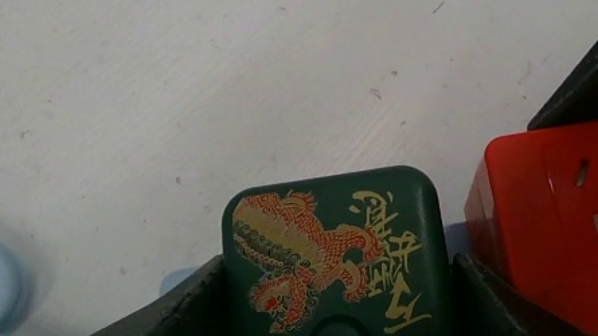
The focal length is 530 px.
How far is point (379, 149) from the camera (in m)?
0.250
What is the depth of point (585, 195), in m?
0.123
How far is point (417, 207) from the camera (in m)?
0.128
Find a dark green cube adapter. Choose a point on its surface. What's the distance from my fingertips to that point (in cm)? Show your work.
Where the fingertips would meet: at (349, 263), depth ≈ 14.8 cm
Dark green cube adapter: at (340, 285), depth ≈ 12.3 cm
Ahead = object depth - fingertip depth = 12.3 - 14.8 = -2.5 cm
Right of the fingertips ≈ -0.1 cm
Down from the fingertips ≈ 0.1 cm
Distance = sqrt(ahead^2 + right^2 + down^2) = sqrt((-2.5)^2 + (-0.1)^2 + 0.1^2) = 2.5 cm
